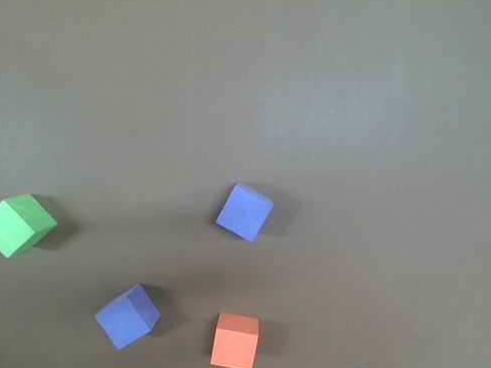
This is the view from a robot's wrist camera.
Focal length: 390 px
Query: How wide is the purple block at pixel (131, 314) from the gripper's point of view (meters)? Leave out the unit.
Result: 0.075
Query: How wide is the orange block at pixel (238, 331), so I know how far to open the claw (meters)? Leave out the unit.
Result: 0.062
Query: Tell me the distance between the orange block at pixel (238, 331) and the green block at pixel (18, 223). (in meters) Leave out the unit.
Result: 0.342
